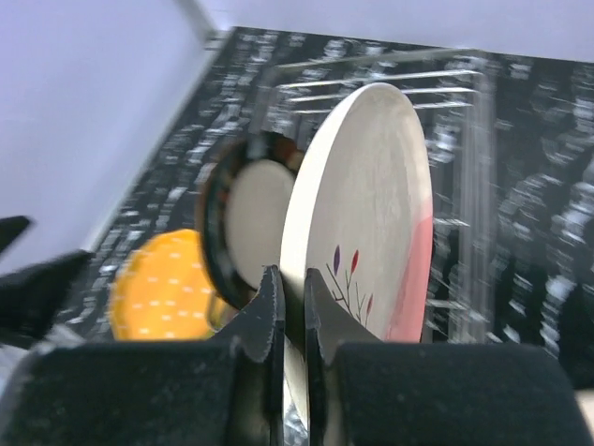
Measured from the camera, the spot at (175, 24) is 79.1cm away.
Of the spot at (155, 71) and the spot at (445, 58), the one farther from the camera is the spot at (155, 71).
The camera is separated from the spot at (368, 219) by 20.1cm.
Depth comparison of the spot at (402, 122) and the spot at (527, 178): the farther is the spot at (527, 178).
